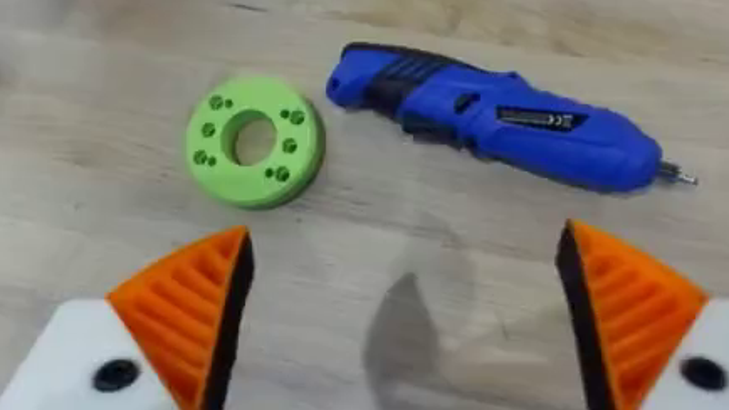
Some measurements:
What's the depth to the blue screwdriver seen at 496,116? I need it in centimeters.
Its depth is about 35.5 cm.
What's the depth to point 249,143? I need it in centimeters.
Its depth is about 42.4 cm.
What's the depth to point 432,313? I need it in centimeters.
Its depth is about 38.2 cm.
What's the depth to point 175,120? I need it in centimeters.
Its depth is about 44.0 cm.
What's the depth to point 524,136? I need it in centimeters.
Its depth is about 35.2 cm.
